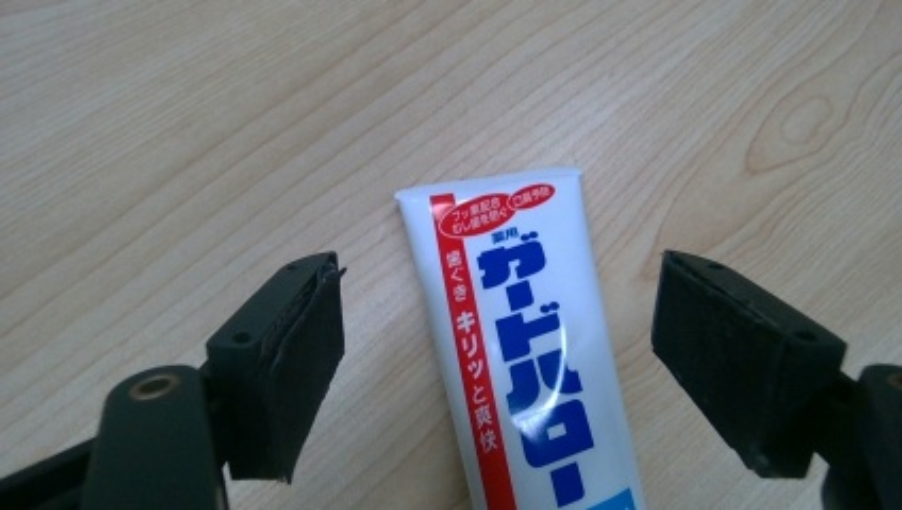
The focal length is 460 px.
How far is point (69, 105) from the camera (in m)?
0.164
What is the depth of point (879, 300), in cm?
15.0
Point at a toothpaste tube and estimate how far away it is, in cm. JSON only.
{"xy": [496, 228], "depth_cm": 13.8}
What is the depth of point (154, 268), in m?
0.149
